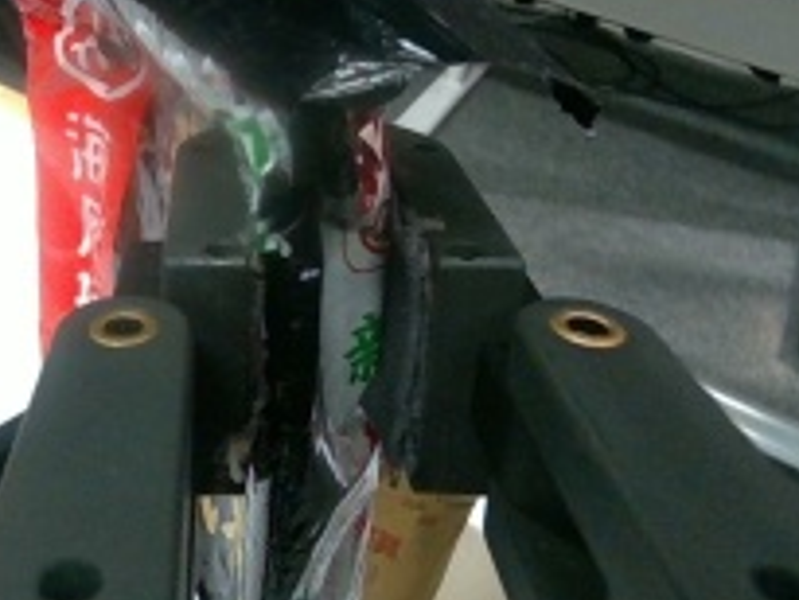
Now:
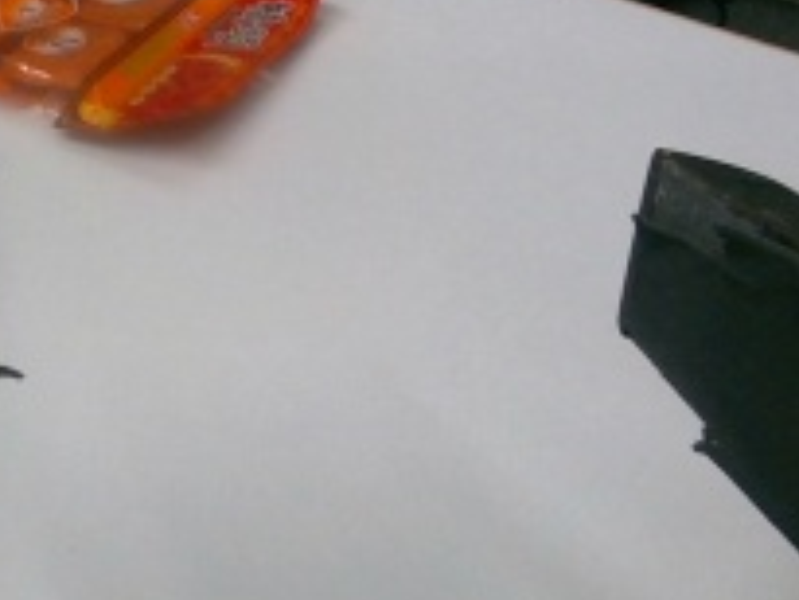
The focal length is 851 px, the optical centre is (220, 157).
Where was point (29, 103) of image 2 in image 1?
out of view
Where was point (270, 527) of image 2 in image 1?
out of view
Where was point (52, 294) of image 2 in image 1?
out of view
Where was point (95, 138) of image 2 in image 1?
out of view
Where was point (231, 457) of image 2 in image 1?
out of view
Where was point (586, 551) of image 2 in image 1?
out of view
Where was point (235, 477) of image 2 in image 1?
out of view
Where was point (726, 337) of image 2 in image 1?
on the gripper
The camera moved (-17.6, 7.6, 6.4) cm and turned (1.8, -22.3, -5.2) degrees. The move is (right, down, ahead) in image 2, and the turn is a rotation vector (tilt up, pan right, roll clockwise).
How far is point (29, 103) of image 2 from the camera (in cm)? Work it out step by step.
In image 1: out of view, so can't triangulate
Depth ~ 47.4 cm
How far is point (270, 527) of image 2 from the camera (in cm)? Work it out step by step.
In image 1: out of view, so can't triangulate
Depth ~ 26.1 cm
